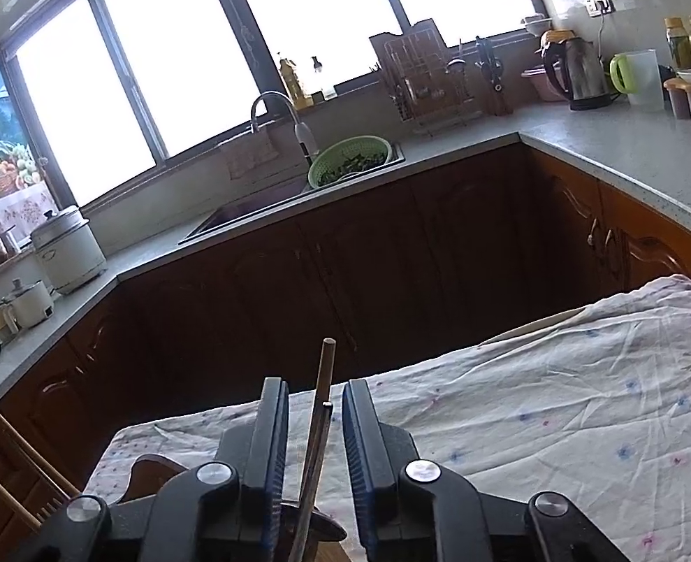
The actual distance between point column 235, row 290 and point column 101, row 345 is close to 0.50 meters.
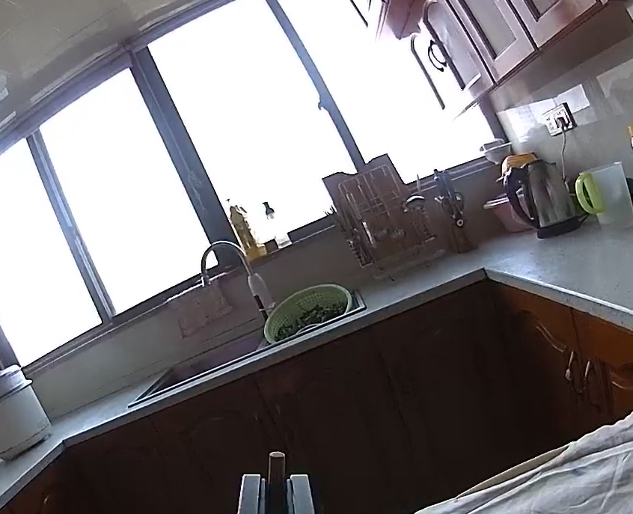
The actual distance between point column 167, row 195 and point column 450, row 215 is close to 1.21 meters.
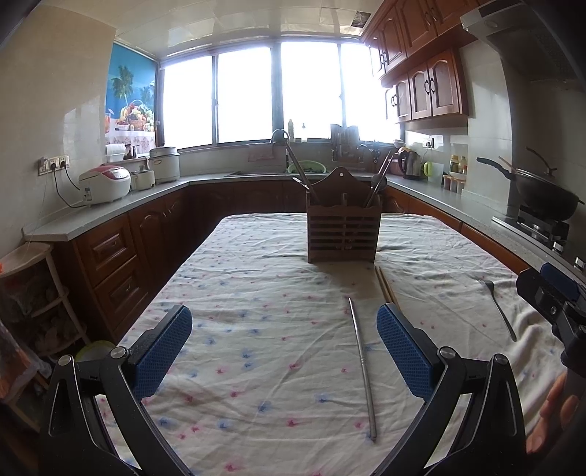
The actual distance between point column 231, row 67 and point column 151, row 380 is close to 2.64 meters.
